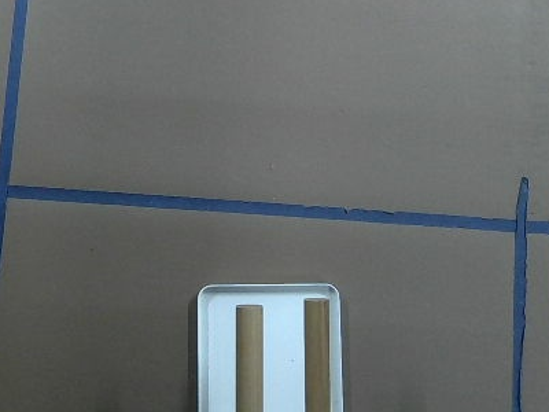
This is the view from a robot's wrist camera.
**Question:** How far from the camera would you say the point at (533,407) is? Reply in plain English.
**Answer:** Along the camera's viewing axis, the point at (533,407) is 49.8 centimeters out.

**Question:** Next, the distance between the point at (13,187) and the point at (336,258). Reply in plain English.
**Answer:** The 3D distance between the point at (13,187) and the point at (336,258) comes to 25.5 centimeters.

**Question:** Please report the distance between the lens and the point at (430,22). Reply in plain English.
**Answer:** The point at (430,22) sits 51.2 centimeters from the camera.

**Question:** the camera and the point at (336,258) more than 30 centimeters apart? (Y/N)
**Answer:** Y

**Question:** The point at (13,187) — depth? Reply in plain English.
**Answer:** The z-distance from the camera to the point at (13,187) is 48.3 centimeters.

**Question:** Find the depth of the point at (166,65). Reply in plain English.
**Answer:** The depth of the point at (166,65) is 49.7 centimeters.

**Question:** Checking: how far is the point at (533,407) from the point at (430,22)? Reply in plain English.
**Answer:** The real-world distance between the point at (533,407) and the point at (430,22) is approximately 30.6 centimeters.

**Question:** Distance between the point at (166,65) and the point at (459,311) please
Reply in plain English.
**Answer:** The point at (166,65) and the point at (459,311) are 29.5 centimeters apart.

